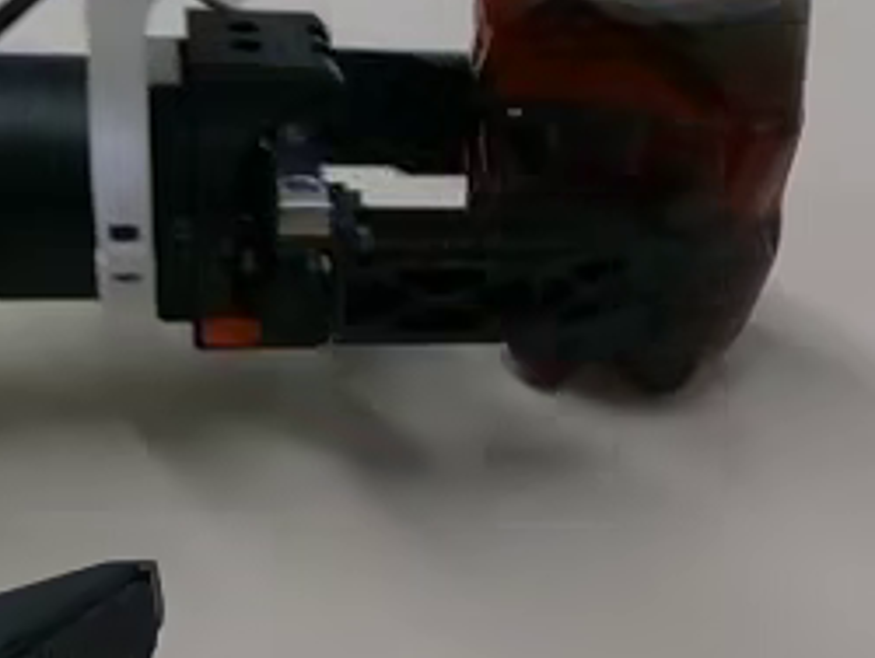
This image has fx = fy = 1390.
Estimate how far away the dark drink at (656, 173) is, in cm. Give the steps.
Real size ≈ 6.5 cm
Opposite edges: (474, 164), (785, 181)
Size in the image = √((785 − 474)² + (181 − 164)²) = 311 px
Distance from the camera = focal length × real size / size in the image = 1390 × 6.5 / 311 = 29.1 cm
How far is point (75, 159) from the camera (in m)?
0.251
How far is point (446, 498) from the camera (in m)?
0.289
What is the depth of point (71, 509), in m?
0.283
